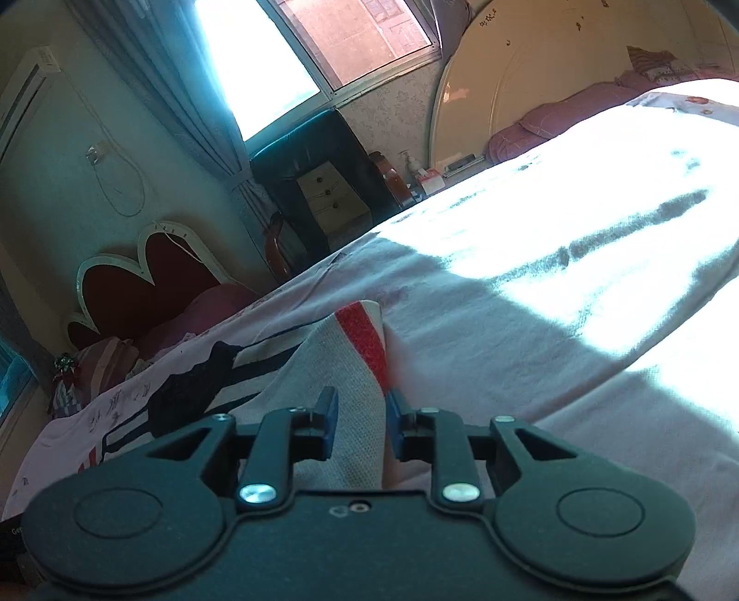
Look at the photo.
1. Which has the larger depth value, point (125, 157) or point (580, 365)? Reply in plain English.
Point (125, 157), I'd say.
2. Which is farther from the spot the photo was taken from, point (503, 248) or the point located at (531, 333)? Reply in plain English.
It's point (503, 248).
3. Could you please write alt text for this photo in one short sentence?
A gripper faces a striped cloth lying on a bed in a partly sunlit bedroom.
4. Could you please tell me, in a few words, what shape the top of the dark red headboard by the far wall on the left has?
Rounded and heart-like
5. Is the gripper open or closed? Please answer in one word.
Open
